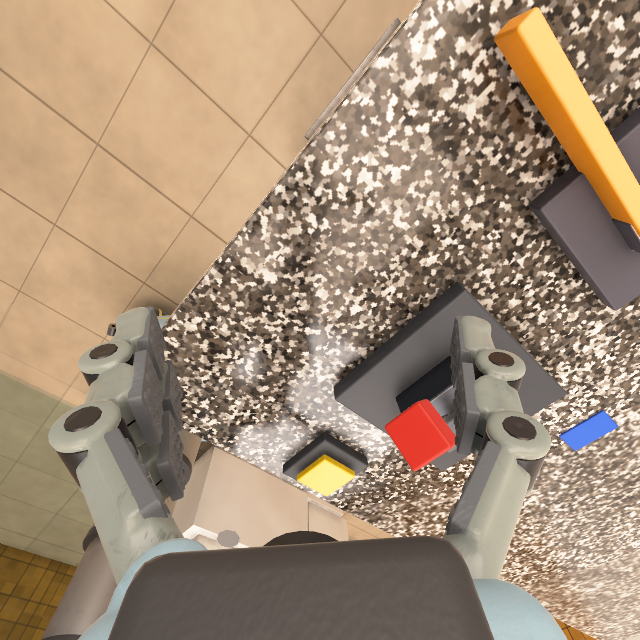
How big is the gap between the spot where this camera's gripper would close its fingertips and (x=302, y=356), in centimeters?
16.0

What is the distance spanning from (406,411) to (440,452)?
1.09 inches

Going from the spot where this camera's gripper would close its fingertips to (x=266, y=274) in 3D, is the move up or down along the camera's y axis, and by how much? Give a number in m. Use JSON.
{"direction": "up", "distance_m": 0.045}

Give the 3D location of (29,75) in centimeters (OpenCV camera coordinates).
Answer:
(-74.2, -62.4, 87.8)

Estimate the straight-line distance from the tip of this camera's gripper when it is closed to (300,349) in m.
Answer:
0.155

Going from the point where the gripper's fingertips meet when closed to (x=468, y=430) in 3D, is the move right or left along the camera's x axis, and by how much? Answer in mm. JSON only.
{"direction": "right", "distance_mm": 47}

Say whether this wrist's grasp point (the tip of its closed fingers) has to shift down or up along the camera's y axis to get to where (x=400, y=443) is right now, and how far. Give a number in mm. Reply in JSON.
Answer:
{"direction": "down", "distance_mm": 62}

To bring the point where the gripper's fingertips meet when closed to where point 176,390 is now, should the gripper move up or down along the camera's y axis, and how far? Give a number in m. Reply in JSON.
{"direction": "down", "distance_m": 0.019}

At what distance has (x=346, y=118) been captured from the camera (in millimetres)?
213

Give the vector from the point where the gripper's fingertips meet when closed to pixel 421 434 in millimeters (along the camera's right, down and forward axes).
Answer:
(61, 55, 49)

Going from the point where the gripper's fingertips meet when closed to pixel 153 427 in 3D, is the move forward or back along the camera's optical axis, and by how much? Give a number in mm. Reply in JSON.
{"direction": "back", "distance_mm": 51}

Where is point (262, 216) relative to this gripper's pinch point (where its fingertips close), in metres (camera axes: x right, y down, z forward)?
(-0.037, -0.082, 0.095)

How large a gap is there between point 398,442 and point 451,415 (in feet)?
0.262

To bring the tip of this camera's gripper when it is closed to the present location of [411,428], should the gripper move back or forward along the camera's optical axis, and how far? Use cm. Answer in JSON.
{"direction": "forward", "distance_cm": 5.3}

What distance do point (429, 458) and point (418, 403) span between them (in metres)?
0.030

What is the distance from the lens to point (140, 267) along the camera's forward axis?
1.146 metres

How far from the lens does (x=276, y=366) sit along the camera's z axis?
0.308m

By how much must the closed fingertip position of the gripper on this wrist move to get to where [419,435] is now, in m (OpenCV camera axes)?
(0.060, 0.056, 0.050)

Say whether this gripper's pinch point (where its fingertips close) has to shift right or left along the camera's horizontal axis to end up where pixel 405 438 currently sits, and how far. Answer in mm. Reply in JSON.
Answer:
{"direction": "right", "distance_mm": 53}

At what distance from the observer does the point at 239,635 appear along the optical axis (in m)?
0.027
